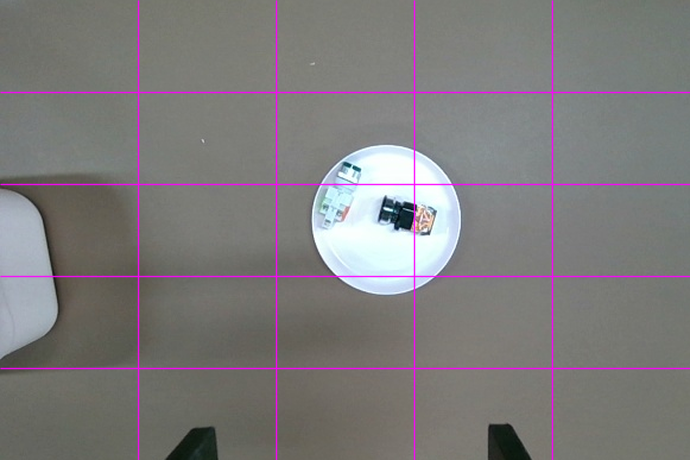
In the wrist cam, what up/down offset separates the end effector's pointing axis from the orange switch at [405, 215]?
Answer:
Up by 75 mm.
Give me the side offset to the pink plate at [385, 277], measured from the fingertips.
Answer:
Right by 18 mm.
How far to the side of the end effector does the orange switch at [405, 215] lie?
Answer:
Right by 42 mm.
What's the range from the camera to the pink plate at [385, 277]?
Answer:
596 mm.
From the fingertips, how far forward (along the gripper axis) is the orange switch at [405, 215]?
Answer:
407 mm.
